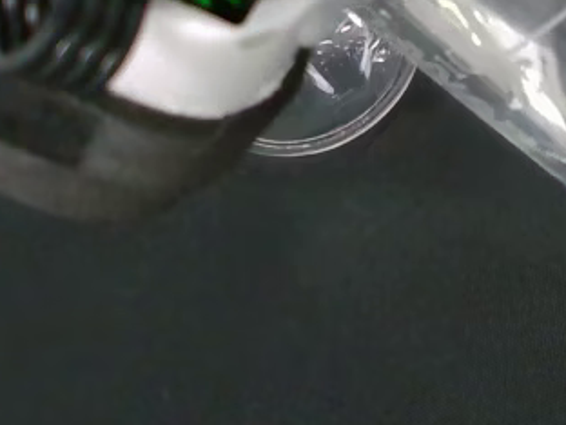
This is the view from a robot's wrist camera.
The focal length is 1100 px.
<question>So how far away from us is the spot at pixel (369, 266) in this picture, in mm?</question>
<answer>255 mm.</answer>
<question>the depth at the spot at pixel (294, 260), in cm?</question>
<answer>26.1 cm.</answer>
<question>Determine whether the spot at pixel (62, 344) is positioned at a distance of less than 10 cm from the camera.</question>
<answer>Nope.</answer>
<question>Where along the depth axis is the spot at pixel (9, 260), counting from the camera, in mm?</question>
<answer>285 mm.</answer>
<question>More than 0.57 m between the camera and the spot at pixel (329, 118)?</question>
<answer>Nope.</answer>
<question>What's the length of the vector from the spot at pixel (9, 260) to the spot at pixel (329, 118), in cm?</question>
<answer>8.8 cm.</answer>
